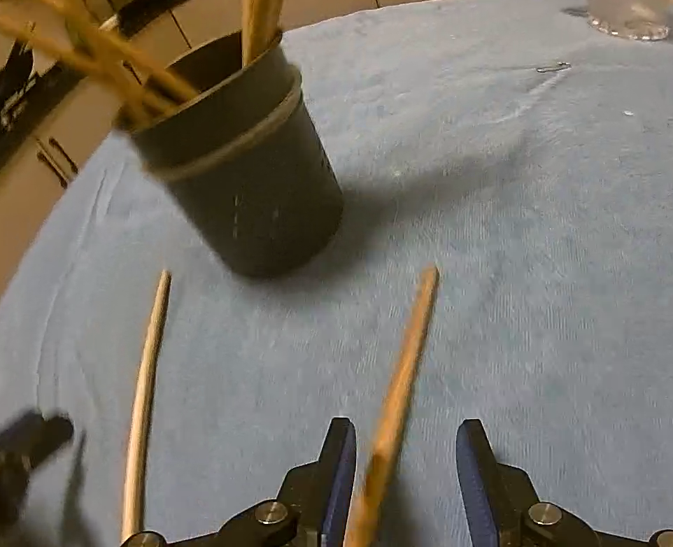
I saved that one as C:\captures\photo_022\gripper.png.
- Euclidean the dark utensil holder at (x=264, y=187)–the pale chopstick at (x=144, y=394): 11.7 cm
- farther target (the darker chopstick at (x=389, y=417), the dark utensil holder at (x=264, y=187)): the dark utensil holder
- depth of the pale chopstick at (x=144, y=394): 19.5 cm
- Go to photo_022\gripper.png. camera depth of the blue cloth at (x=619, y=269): 14.9 cm
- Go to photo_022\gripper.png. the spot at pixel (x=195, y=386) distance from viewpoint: 19.0 cm
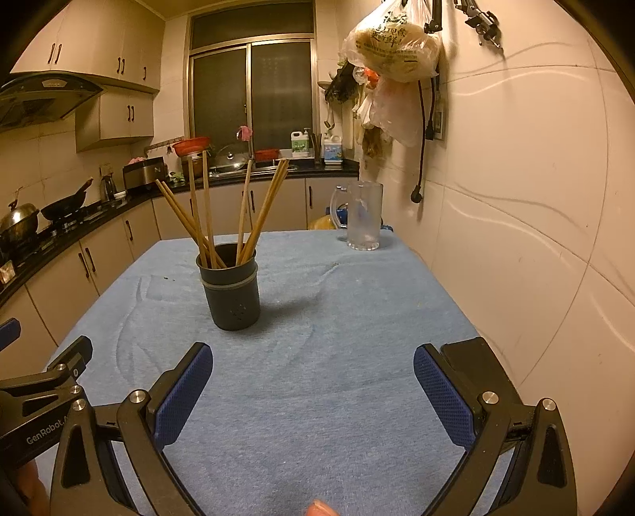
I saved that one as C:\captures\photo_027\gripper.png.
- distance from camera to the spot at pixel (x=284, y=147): 188.9 cm
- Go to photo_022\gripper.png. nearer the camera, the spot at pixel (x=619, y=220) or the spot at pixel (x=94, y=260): the spot at pixel (x=619, y=220)
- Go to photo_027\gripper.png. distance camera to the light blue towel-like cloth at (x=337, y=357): 28.4 cm
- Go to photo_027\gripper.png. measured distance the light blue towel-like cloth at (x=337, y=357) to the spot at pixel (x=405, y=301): 16.4 cm
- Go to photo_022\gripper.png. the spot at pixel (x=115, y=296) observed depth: 26.1 cm
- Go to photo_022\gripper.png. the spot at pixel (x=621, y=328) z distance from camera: 13.4 cm
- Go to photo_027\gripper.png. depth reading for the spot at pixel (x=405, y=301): 37.9 cm
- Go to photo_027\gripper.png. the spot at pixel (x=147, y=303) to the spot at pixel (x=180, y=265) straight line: 14.7 cm
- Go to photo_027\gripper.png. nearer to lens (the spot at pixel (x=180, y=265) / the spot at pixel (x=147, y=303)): the spot at pixel (x=147, y=303)
